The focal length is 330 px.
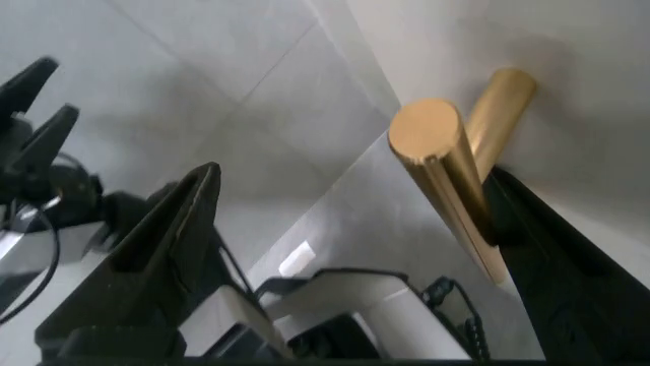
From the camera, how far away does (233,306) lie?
1.287 feet

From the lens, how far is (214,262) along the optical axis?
0.435 metres

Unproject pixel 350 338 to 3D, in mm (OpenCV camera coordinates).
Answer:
(45, 259, 546)

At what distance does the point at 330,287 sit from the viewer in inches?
23.94

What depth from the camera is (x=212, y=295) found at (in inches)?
16.13

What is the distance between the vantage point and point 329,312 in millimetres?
578

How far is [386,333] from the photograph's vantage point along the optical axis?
529mm

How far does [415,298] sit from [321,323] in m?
0.168

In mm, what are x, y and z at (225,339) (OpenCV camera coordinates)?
(-112, 180, 377)

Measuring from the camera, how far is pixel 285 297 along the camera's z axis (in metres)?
0.644

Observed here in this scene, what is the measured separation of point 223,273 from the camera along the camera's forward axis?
16.84 inches

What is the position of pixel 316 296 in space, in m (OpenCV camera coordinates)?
(-0.014, 0.211, 0.610)

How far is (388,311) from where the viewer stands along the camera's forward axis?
54.3 centimetres
